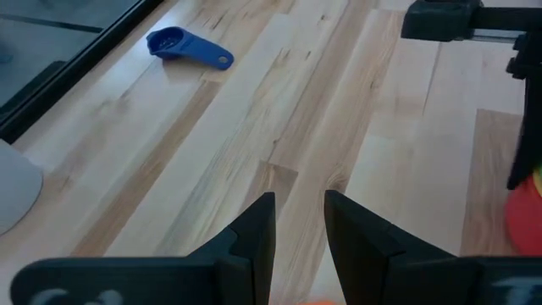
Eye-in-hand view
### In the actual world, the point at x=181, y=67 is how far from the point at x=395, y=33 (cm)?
27.4 cm

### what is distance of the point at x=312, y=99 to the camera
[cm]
29.3 cm

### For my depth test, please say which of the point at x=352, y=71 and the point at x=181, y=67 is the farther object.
the point at x=181, y=67

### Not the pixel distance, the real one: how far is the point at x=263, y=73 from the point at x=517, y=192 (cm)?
26.1 cm

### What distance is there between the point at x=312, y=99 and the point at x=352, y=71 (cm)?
5.9 cm

